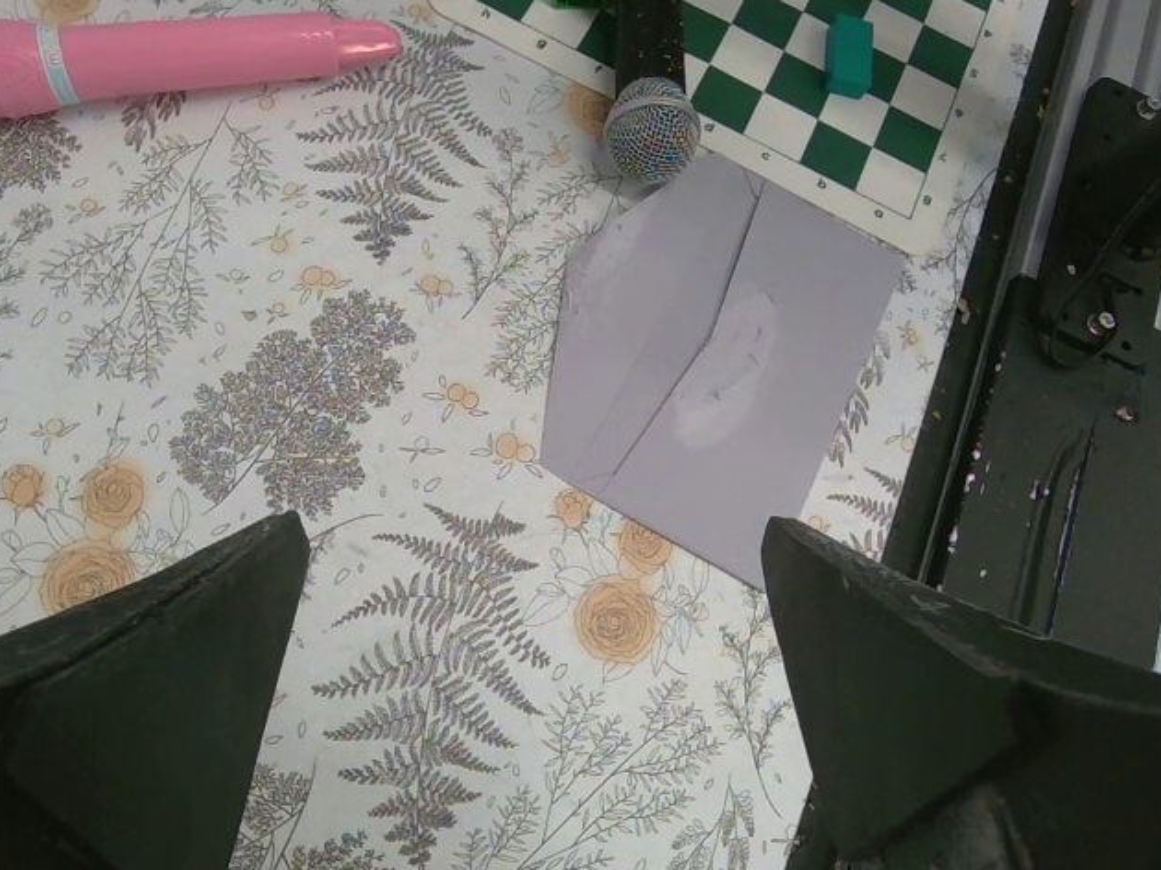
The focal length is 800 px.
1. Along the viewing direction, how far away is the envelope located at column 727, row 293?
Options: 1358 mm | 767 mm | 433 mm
433 mm
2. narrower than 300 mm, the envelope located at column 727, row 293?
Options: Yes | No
Yes
